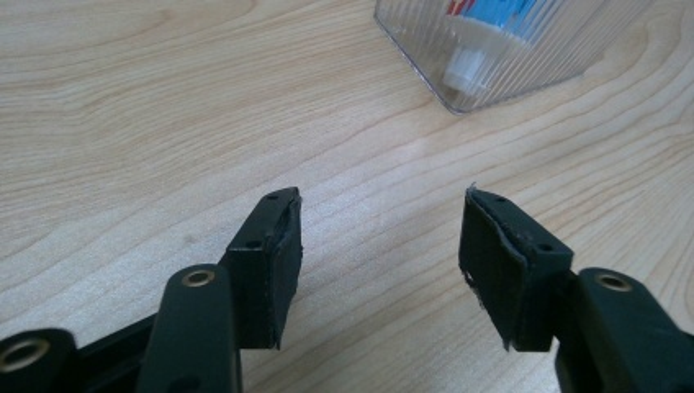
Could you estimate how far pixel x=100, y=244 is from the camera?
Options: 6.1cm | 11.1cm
11.1cm
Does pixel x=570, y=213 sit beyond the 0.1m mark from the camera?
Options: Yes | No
Yes
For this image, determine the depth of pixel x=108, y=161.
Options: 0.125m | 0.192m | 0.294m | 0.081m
0.125m
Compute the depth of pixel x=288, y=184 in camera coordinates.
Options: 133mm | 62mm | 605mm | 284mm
133mm
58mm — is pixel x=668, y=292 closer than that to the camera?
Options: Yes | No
No
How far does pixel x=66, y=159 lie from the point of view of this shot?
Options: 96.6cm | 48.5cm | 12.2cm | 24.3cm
12.2cm
